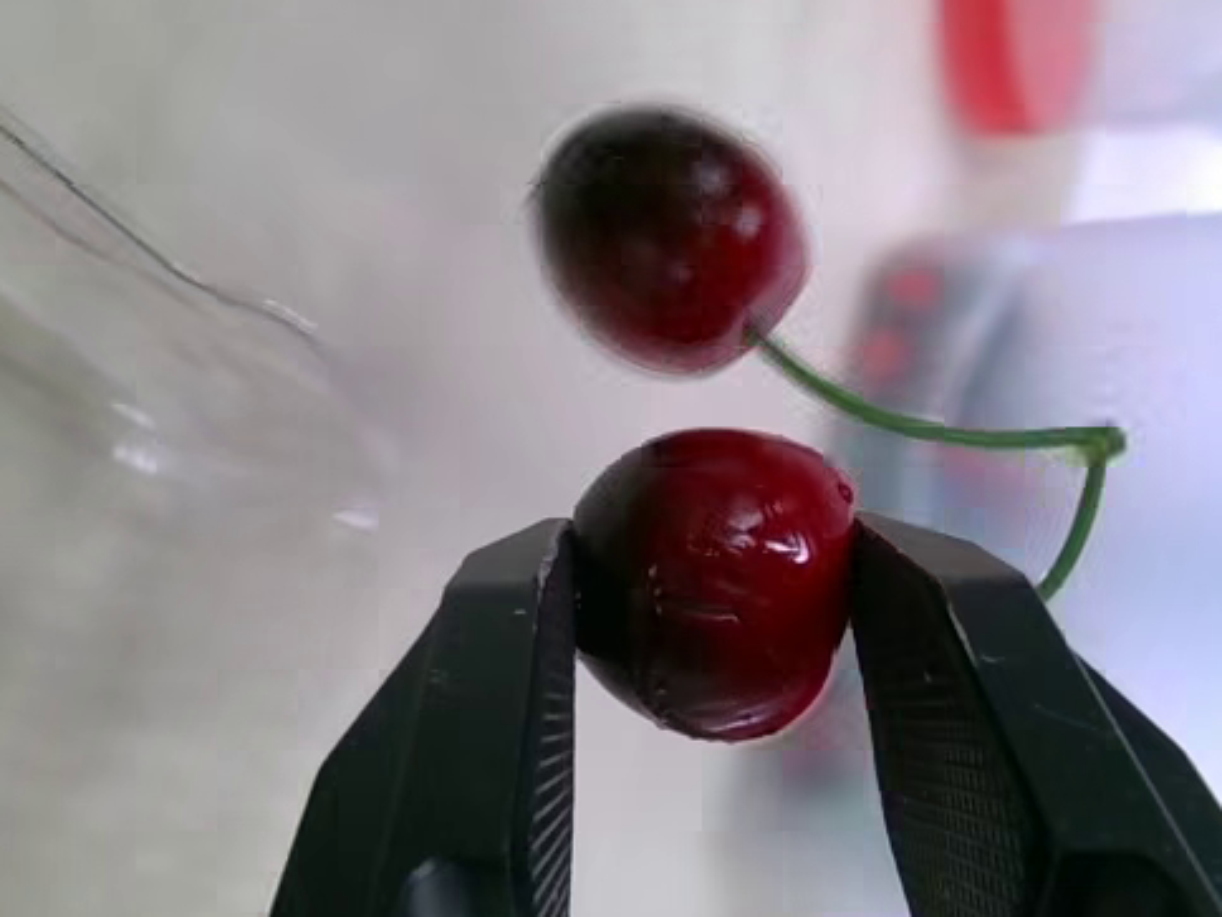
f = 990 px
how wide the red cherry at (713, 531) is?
2.6 cm
